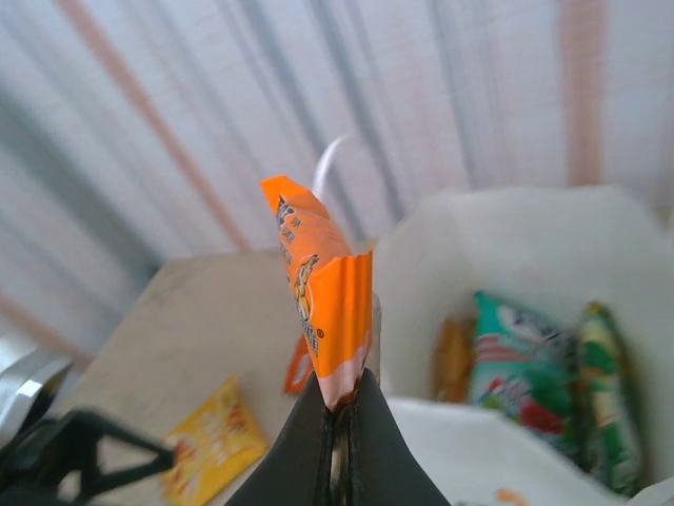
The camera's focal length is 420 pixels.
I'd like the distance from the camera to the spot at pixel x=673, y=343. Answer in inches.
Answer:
~9.7 inches
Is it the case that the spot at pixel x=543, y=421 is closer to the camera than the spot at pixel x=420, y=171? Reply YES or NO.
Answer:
YES
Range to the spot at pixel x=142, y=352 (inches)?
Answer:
~30.2 inches
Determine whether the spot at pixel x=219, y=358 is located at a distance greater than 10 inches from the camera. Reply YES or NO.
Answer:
YES
